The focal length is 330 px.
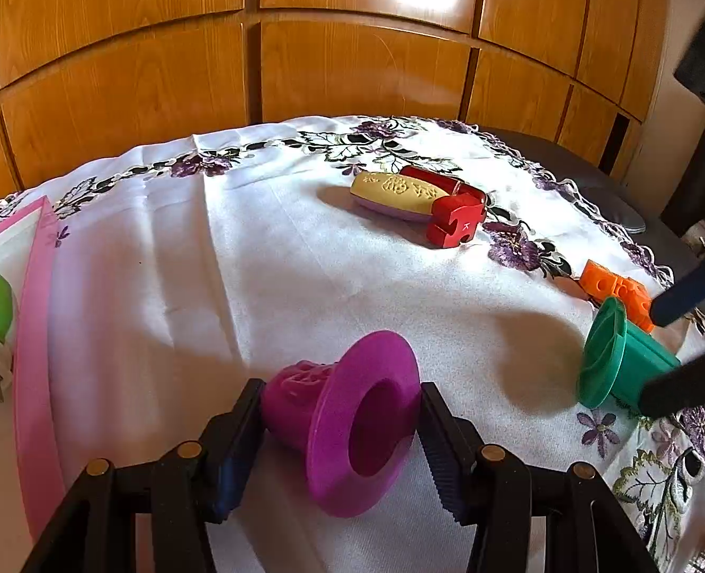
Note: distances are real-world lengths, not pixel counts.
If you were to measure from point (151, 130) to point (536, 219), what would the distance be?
1.550 feet

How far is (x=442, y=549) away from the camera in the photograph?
0.259 ft

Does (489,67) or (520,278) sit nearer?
(520,278)

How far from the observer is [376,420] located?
94 millimetres

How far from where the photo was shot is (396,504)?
92 millimetres

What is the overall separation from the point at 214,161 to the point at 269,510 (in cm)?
28.7

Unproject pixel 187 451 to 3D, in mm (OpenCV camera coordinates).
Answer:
(-42, 42, 68)

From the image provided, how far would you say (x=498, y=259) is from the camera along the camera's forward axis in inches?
7.99

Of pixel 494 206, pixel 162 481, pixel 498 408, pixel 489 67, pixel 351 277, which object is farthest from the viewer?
pixel 489 67

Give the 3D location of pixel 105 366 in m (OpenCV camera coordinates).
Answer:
(-0.111, 0.035, 0.113)

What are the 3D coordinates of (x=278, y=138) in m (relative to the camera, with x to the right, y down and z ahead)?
(-0.079, -0.163, 0.324)

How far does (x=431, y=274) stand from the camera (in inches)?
7.28

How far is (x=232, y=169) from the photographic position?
10.32 inches

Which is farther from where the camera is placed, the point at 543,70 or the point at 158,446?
the point at 543,70

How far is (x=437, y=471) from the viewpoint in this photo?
0.270ft

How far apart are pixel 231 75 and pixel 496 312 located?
0.426m

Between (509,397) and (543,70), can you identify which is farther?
(543,70)

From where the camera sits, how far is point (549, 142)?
542mm

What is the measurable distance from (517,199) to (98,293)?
1.133 feet

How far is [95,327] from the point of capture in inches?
4.99

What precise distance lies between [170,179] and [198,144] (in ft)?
0.286

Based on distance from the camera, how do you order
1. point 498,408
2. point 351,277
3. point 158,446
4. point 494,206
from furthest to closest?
point 494,206
point 351,277
point 498,408
point 158,446
